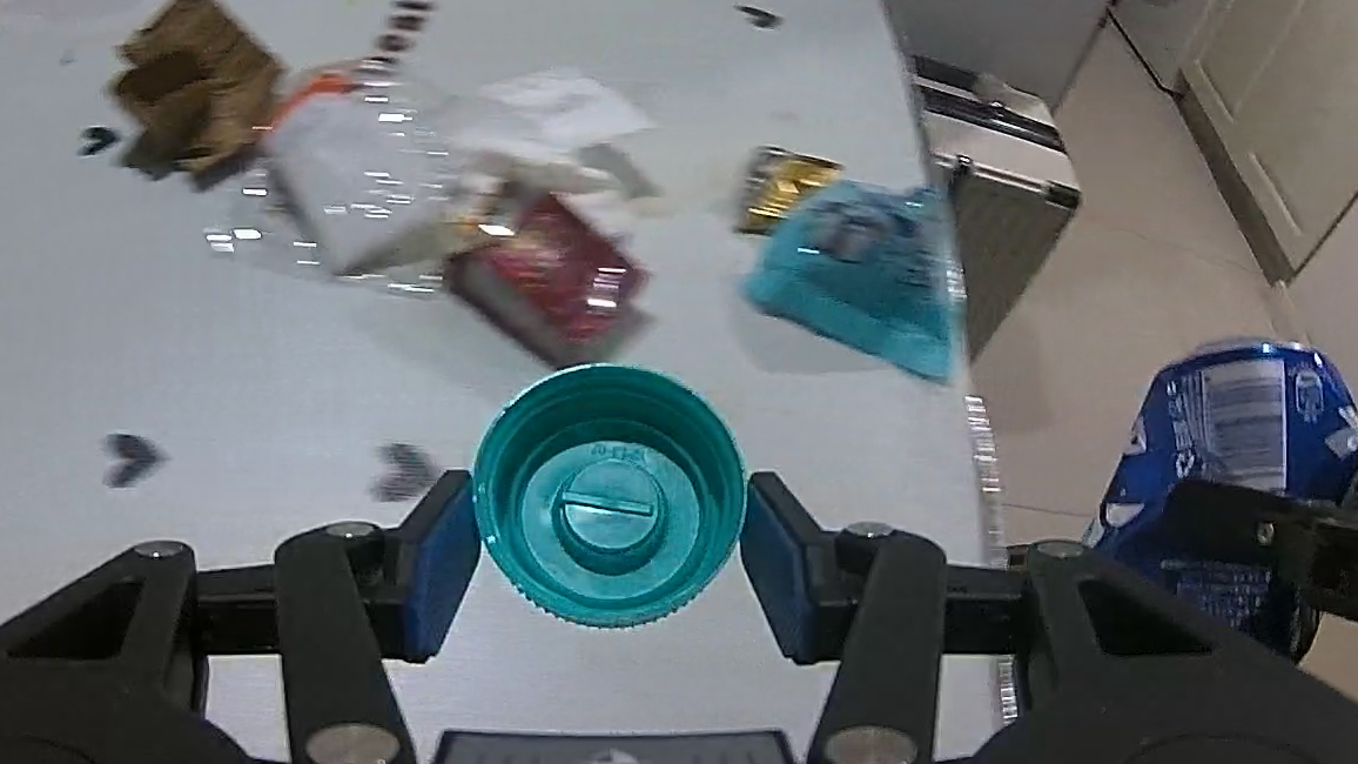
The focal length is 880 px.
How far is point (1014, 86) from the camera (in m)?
1.072
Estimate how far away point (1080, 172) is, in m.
1.916
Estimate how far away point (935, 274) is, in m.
0.413
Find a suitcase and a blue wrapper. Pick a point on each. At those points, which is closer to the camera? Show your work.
Suitcase: pixel (995, 139), depth ~ 95.2 cm
Blue wrapper: pixel (858, 261), depth ~ 40.7 cm
Depths: 40.7 < 95.2
Answer: blue wrapper
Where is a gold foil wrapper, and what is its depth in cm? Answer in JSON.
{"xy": [779, 176], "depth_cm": 46.3}
